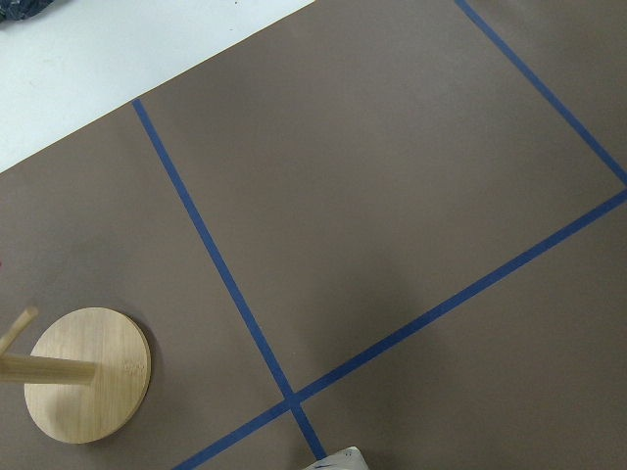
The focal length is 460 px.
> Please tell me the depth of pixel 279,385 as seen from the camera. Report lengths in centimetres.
43.3
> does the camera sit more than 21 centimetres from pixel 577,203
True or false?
true
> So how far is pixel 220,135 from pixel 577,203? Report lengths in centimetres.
38.7
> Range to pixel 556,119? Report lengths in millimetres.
485
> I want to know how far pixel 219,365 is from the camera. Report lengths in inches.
17.5
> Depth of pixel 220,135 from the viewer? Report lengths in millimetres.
526
